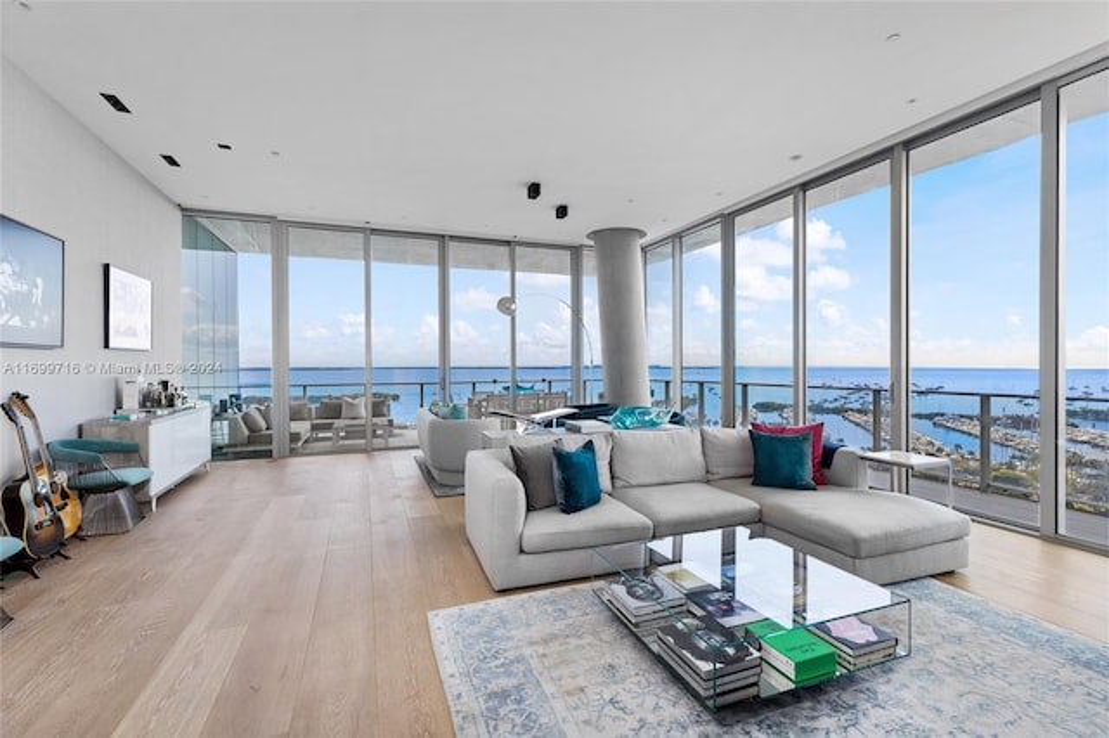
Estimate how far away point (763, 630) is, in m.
1.888
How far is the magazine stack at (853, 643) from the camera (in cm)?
189.5
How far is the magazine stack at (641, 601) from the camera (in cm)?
221.7
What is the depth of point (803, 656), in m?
1.790
